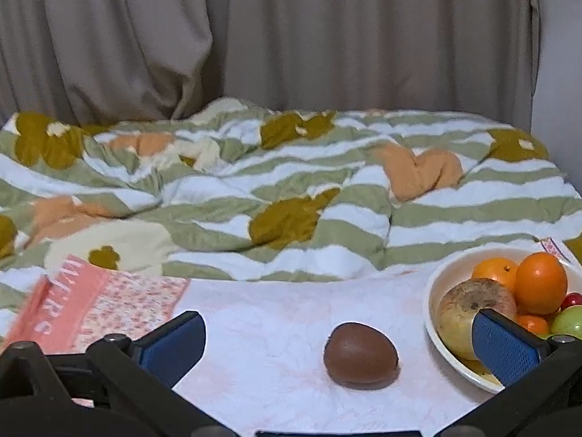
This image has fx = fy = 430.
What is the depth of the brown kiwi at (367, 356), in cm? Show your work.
Actual size ~ 6.5 cm
Edges: (322, 356), (398, 356)
Size in the image = 398 - 322 = 76 px
Depth = focal length * actual size / size in the image = 430 * 6.5 / 76 = 36.8 cm
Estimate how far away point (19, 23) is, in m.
1.09
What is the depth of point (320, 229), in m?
0.78
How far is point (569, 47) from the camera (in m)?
1.09
